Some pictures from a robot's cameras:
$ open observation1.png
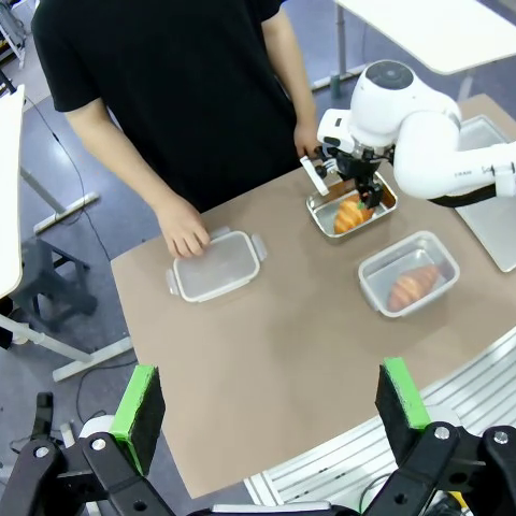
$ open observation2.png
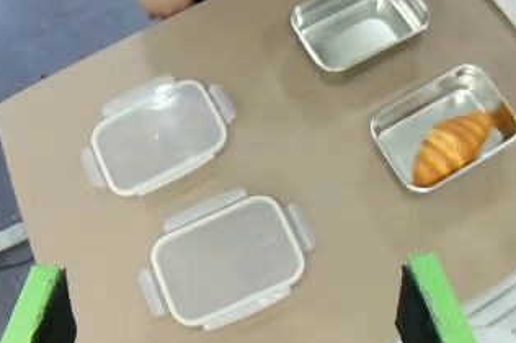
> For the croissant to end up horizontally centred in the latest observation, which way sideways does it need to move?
left
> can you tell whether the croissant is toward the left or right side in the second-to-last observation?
right
